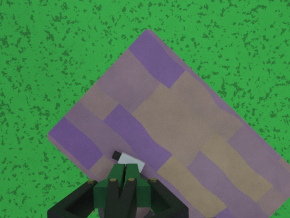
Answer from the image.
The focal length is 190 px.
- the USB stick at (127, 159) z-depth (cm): 29
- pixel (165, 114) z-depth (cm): 30
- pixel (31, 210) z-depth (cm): 29
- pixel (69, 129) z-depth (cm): 29
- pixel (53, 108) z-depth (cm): 29
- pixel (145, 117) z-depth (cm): 30
